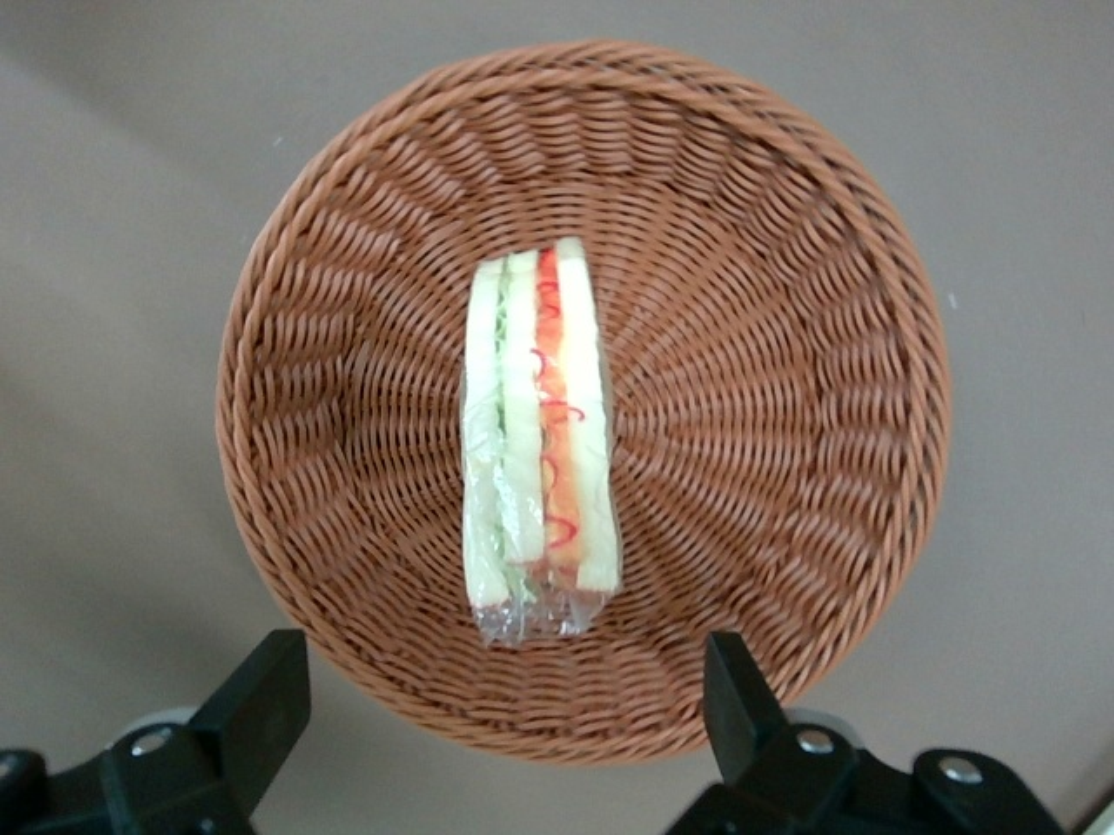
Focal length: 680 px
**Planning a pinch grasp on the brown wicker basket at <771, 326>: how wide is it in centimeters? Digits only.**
29.0

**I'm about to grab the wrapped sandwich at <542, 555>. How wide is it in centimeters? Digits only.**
4.9

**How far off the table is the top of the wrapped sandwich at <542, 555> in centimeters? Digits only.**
12.8

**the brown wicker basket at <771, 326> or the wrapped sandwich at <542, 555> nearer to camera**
wrapped sandwich

